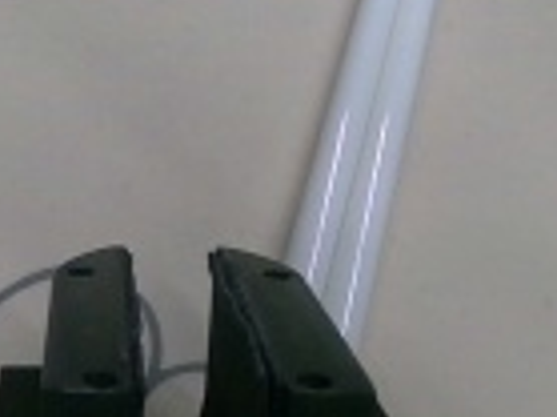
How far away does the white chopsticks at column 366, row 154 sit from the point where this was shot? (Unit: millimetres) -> I'd say 140 mm.
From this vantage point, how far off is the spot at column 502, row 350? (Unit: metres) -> 0.136 m.
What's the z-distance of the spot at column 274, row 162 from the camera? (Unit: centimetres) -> Somewhere near 13.6 cm.
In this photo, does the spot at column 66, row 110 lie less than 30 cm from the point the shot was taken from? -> Yes
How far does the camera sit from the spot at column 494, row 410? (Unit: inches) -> Its depth is about 5.2 in.
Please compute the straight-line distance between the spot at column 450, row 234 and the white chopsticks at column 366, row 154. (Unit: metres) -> Around 0.017 m, point to point.
